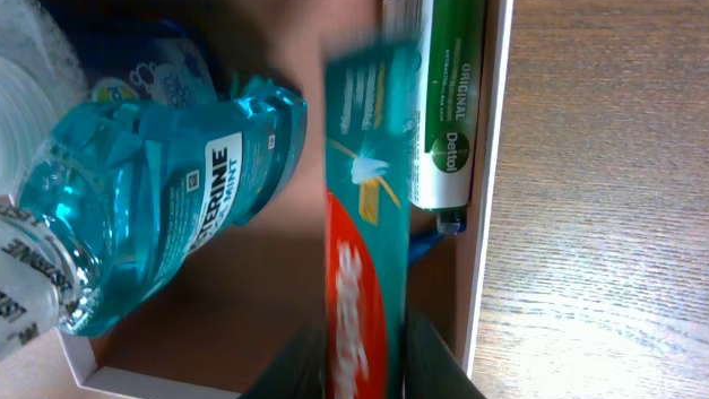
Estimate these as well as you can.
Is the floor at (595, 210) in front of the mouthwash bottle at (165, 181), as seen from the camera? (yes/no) no
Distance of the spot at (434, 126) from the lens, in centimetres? 14.3 centimetres
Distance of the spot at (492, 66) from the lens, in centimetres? 11.1 centimetres
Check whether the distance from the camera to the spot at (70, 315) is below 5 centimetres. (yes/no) no
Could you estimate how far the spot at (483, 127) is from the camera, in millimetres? 127 millimetres
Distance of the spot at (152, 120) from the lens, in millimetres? 107 millimetres
